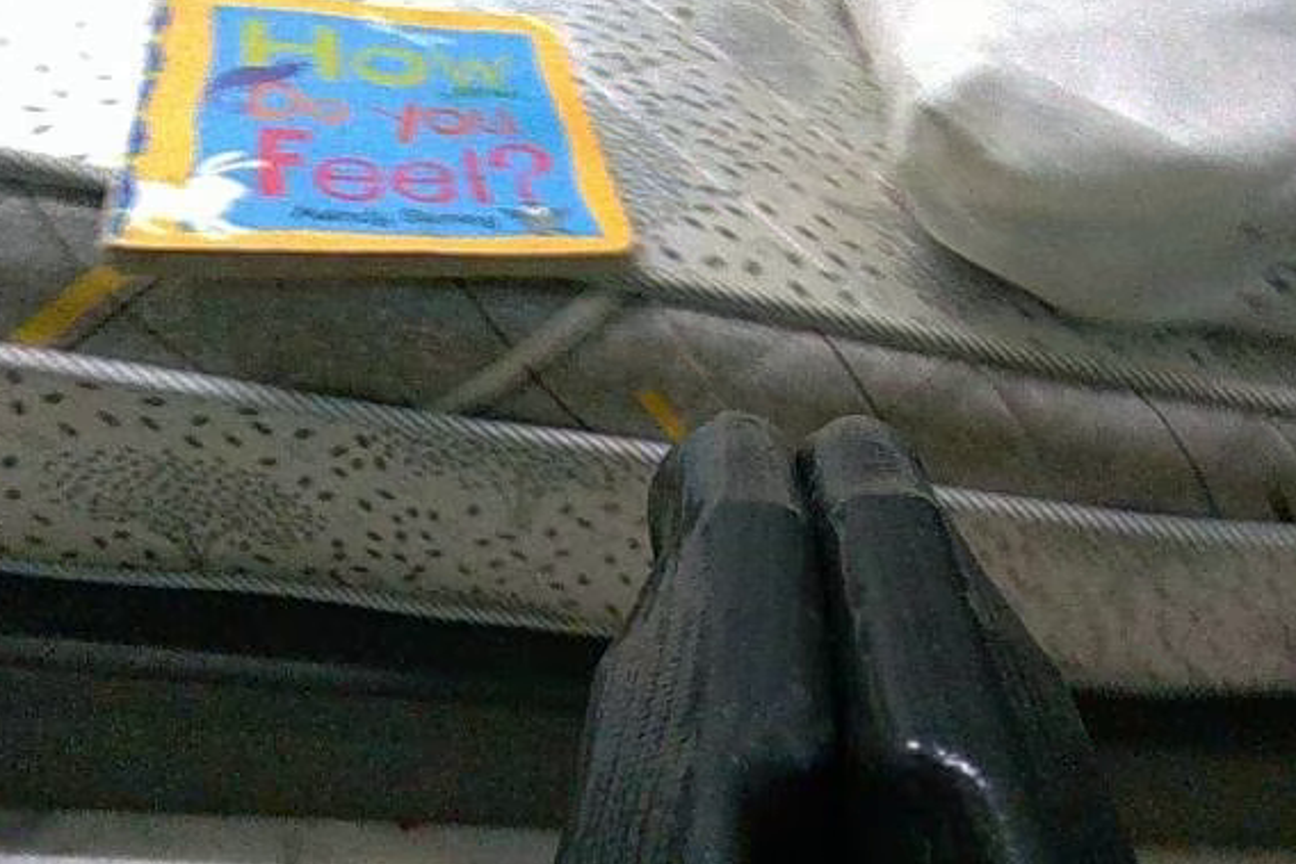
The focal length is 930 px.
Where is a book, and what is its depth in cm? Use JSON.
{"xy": [316, 135], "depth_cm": 29.4}
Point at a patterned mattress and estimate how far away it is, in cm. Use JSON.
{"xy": [1203, 507], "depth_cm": 33.5}
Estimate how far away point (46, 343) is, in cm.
28.2
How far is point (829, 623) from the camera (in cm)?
6.8
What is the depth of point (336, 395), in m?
0.292
